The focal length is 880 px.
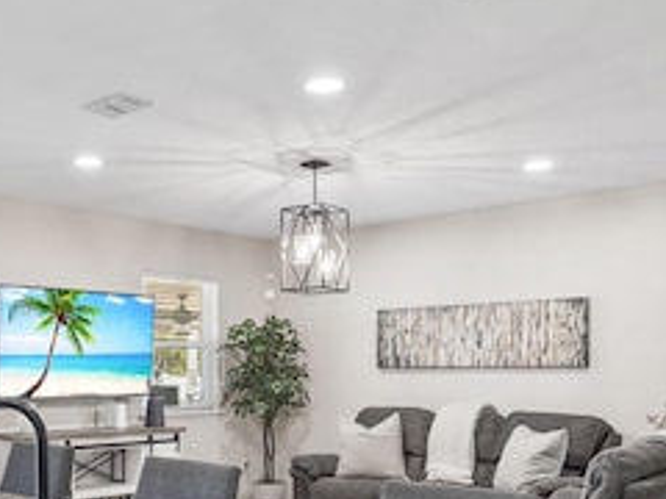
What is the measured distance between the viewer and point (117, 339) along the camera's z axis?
6.51m

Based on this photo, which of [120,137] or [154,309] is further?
[154,309]

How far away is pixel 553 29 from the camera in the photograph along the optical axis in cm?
340

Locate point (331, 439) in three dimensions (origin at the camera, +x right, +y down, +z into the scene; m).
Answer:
(-0.03, 1.69, 7.69)

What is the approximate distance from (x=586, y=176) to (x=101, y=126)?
3123mm

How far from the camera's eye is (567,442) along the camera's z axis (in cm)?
577

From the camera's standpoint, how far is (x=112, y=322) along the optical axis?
648cm

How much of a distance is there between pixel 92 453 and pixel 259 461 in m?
2.02

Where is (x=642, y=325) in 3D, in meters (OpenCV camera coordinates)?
(2.00, 0.54, 6.18)

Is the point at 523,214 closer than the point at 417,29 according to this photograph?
No

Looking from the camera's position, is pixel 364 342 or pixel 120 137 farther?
pixel 364 342

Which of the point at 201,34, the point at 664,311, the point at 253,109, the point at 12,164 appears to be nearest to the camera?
the point at 201,34

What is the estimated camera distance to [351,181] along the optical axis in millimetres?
5774

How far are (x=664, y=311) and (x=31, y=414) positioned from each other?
16.9 feet

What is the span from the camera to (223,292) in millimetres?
7664

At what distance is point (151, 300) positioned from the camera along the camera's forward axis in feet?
22.4

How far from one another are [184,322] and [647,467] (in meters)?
4.61

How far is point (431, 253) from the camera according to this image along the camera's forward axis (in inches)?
284

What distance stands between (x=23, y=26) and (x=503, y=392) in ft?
15.3

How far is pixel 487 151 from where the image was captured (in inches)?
202

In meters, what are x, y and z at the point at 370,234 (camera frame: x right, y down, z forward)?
(0.28, -0.10, 7.58)

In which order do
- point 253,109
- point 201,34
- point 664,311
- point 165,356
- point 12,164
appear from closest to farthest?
point 201,34 → point 253,109 → point 12,164 → point 664,311 → point 165,356

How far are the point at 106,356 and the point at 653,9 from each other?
445 centimetres
